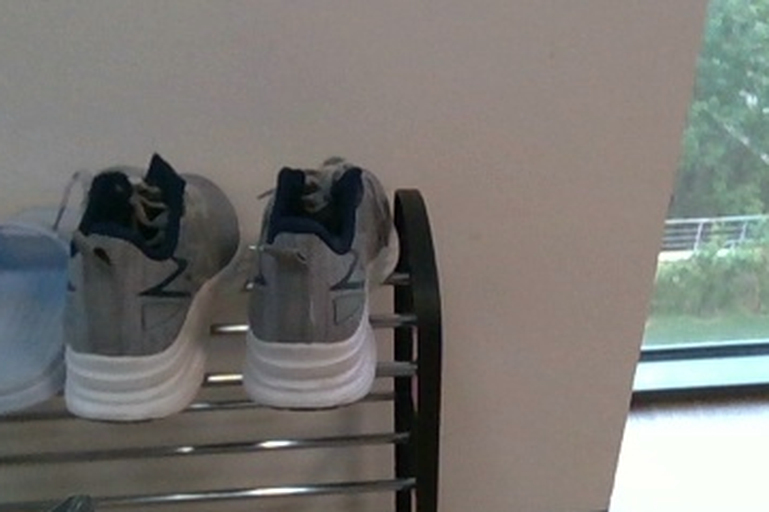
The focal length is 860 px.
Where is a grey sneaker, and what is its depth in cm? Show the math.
Pixel: (157, 238)
Endpoints: (117, 419), (171, 168)
Span in the image = √((171 − 117)² + (419 − 168)²) = 257 px
Real span ≈ 16.4 cm
Distance = focal length × real span / span in the image = 860 × 16.4 / 257 = 54.9 cm
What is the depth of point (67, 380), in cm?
51.9
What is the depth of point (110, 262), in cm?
49.5
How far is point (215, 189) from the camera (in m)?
0.604
